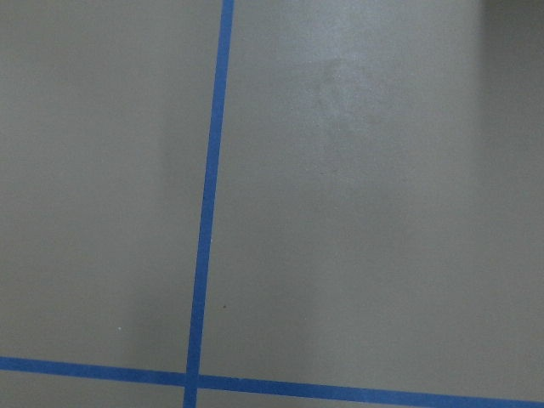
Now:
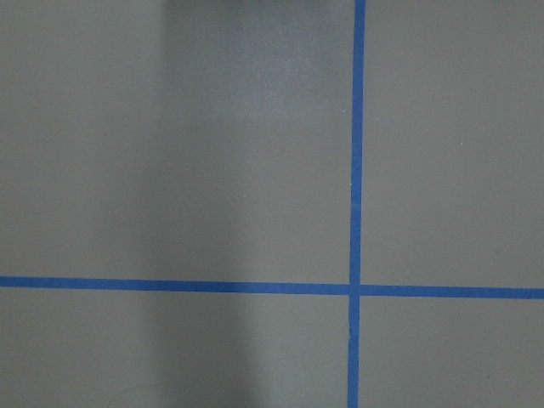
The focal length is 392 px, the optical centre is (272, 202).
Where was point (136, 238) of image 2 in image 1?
[451, 340]
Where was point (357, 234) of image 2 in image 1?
out of view
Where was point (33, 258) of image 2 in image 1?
[322, 359]
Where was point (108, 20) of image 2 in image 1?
[412, 80]
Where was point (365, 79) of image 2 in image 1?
out of view
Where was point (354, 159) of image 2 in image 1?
out of view
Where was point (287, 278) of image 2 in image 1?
out of view
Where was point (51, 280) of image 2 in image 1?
[345, 387]
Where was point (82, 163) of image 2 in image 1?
[383, 244]
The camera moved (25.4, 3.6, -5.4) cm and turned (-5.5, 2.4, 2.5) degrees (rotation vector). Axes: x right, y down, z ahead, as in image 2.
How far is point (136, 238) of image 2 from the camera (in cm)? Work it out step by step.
Same point in image 1: (451, 340)
Lens distortion: small
Corrected for the turn = (451, 340) rotated by (5.5, -2.4, -2.5) degrees = (432, 290)
Disparity in x = 432 − 136 = 296 px
Pixels from centre = 432 − 272 = 160 px
Depth = (focal length × move right − pixels from centre × move ahead) / disparity = (392 × 25.4 − 160 × (-5.4)) / 296 = (9956.8 − (-864)) / 296 = 10820.8 / 296 = 36.6 cm
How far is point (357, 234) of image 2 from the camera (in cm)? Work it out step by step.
Same point in image 1: out of view, so can't triangulate
Depth ≈ 36.6 cm
